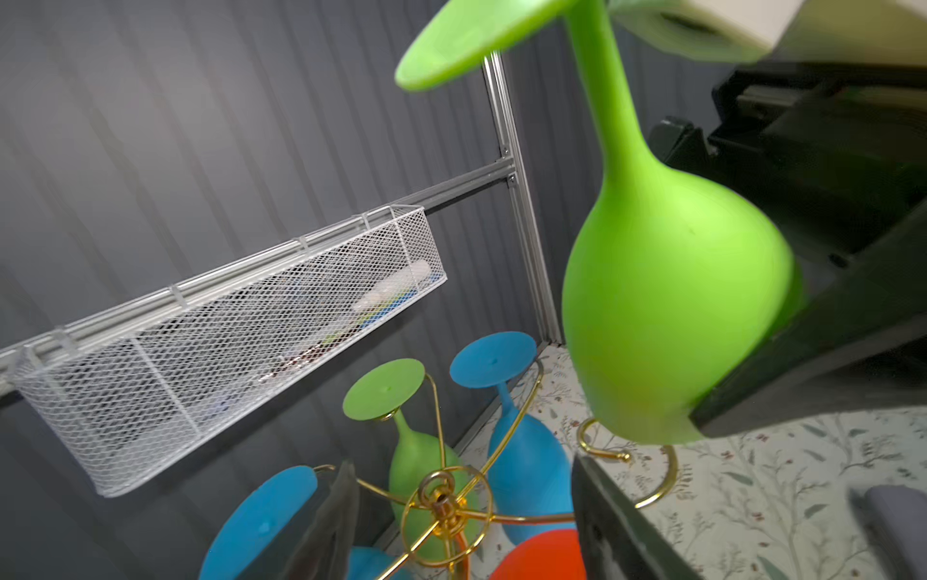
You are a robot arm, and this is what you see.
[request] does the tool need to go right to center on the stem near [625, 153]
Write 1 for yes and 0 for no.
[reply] 1
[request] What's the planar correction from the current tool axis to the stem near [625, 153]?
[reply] 4.0 centimeters right; 8.0 centimeters up
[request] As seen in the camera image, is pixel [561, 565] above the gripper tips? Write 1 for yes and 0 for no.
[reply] 0
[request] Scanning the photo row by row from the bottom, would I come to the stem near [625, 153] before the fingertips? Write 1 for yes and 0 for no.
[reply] 0
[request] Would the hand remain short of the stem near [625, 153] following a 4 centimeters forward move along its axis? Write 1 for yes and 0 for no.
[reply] 0
